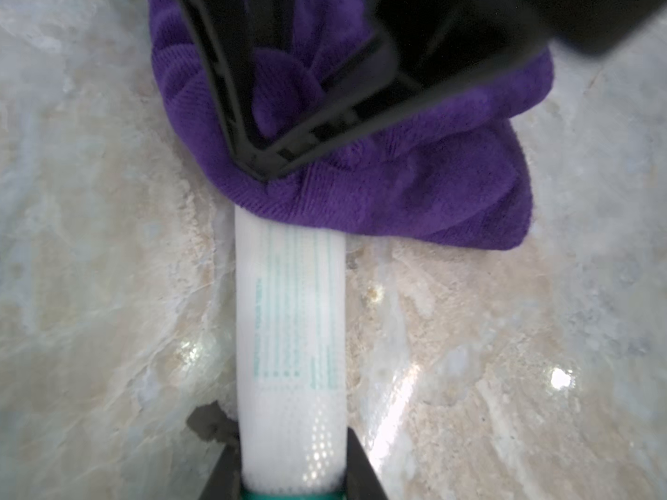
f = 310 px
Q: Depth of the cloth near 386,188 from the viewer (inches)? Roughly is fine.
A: approximately 4 inches
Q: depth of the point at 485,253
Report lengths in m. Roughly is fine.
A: approximately 0.14 metres
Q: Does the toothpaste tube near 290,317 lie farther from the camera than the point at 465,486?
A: no
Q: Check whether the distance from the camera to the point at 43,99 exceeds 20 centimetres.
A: no
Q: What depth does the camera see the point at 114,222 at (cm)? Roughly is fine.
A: approximately 10 centimetres
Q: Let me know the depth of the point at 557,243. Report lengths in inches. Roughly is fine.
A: approximately 6 inches
